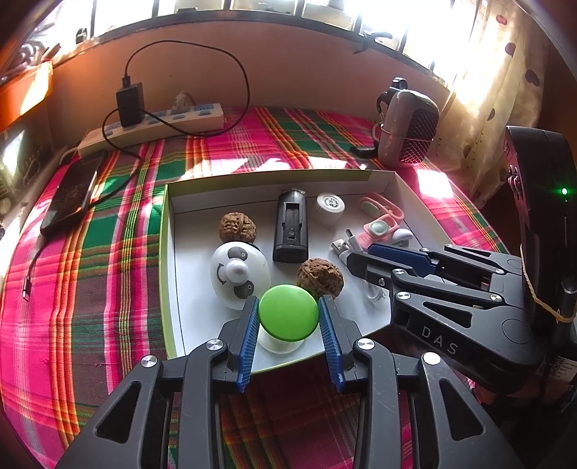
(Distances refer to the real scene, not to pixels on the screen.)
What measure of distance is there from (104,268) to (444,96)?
34.58 inches

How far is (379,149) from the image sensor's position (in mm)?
303

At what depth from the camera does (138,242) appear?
0.157m

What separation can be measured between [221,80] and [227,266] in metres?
0.400

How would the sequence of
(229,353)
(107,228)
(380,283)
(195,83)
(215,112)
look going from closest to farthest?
(229,353) → (380,283) → (107,228) → (215,112) → (195,83)

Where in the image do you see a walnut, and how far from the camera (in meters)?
(320, 277), 0.137 meters

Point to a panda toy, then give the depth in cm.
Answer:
(240,274), 13.3 cm

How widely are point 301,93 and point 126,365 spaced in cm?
52.7

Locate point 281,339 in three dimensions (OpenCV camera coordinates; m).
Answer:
(-0.004, 0.048, 0.106)

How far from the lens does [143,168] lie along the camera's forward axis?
22.1cm

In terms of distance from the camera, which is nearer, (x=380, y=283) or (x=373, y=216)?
(x=380, y=283)

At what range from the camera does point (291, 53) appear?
1.057 feet

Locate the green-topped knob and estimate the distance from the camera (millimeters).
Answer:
(289, 312), 113 millimeters

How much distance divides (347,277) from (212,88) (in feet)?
1.380

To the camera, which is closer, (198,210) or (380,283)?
(380,283)

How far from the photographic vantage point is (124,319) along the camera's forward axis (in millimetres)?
118

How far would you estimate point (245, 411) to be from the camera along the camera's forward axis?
102 millimetres

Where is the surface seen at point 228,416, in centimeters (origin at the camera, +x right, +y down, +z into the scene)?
(-3.5, 10.0, 9.8)

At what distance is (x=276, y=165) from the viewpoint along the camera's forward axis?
254 millimetres

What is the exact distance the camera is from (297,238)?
0.161 m

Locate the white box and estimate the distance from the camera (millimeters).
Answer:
(274, 180), 192 millimeters
